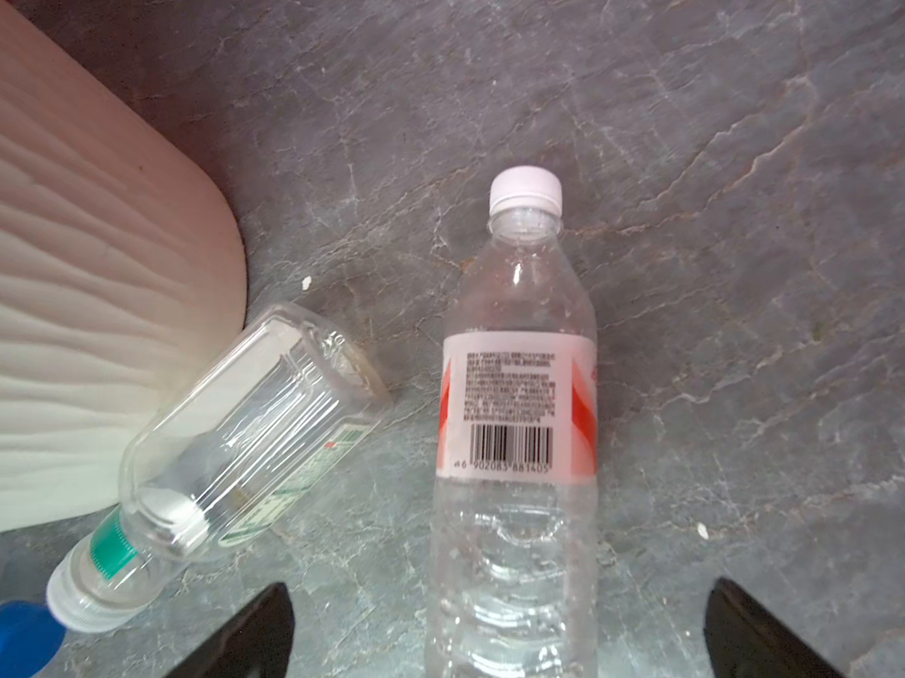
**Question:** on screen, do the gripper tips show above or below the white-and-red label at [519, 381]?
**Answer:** In the photo, the gripper tips are below the white-and-red label at [519, 381].

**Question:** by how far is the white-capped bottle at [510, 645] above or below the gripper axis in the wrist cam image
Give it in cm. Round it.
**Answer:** 5 cm down in the wrist view.

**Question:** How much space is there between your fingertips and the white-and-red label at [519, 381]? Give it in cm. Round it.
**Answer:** 7 cm.

